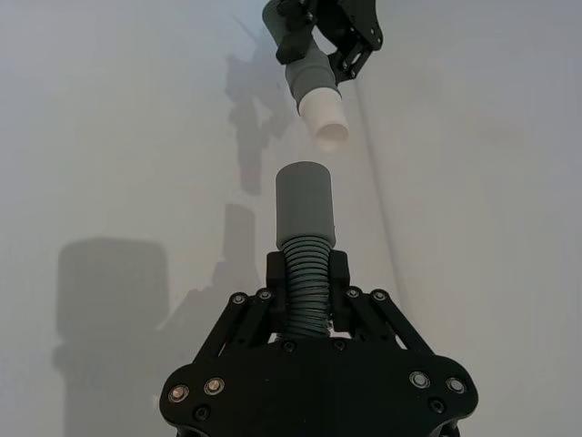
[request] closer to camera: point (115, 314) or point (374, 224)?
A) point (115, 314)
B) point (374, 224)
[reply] A
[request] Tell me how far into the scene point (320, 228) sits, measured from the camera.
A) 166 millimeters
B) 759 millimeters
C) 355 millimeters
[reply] A
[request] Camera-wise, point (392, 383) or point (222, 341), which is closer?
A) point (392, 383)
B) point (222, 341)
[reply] A
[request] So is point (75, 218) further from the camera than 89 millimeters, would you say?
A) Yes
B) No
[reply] A
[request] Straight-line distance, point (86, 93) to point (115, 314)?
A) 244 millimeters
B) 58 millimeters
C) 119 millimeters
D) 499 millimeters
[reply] C
